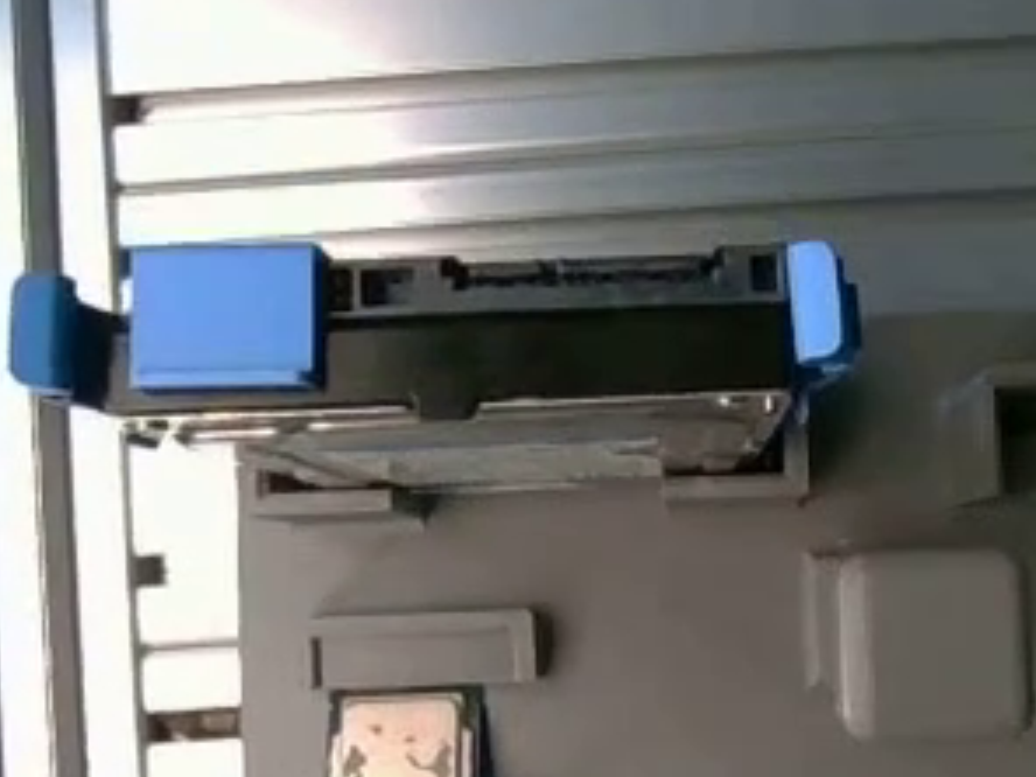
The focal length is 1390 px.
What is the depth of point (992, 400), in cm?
31.1
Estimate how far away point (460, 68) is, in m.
0.358
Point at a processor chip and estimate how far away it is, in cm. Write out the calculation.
Pixel: (400, 768)
Edge pixels: (330, 763), (474, 763)
Span in the image = 474 - 330 = 144 px
Real span ≈ 3.5 cm
Depth = focal length × real span / span in the image = 1390 × 3.5 / 144 = 33.8 cm
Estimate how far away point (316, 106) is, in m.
0.358
